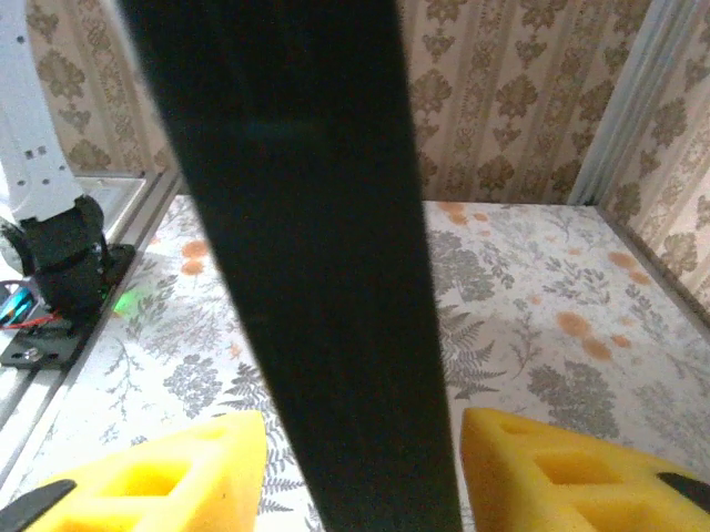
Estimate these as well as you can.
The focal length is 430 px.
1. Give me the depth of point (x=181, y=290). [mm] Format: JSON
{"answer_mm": 530}
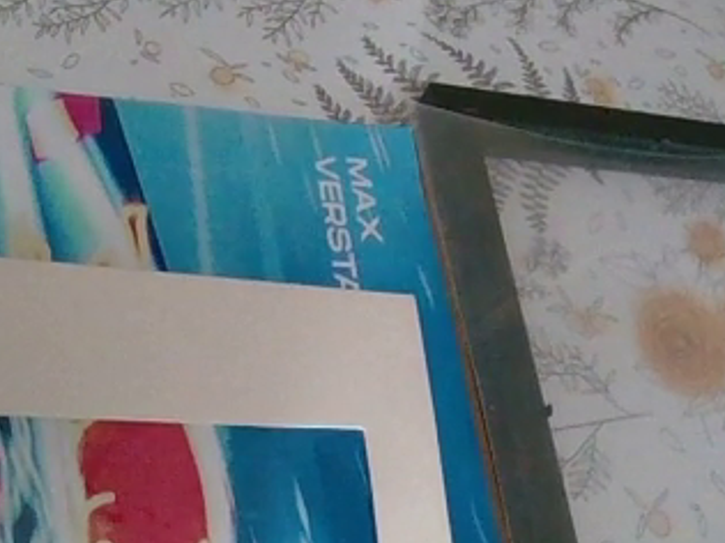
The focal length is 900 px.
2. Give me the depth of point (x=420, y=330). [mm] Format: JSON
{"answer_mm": 305}
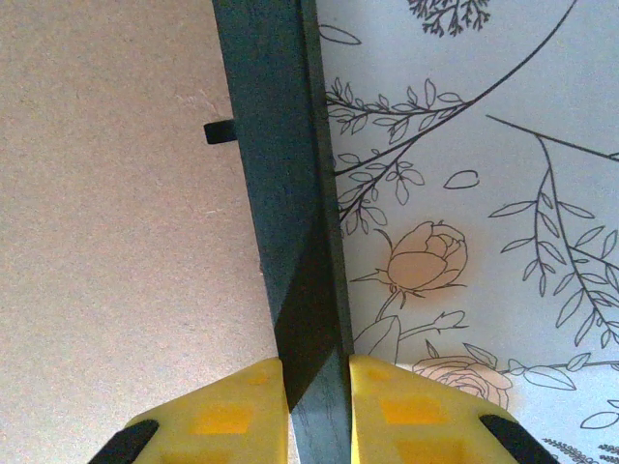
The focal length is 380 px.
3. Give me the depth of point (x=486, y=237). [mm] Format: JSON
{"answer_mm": 82}
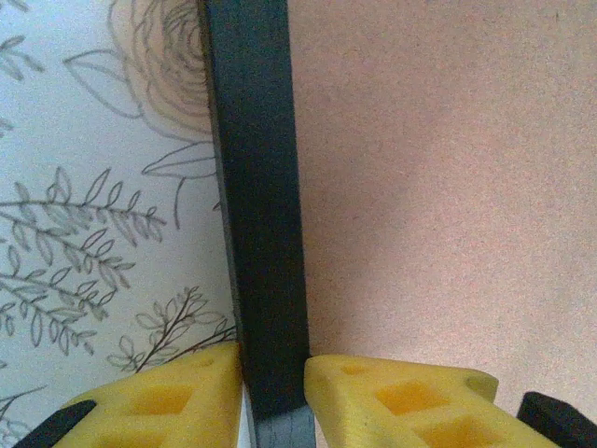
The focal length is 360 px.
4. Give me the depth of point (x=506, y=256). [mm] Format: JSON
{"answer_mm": 120}
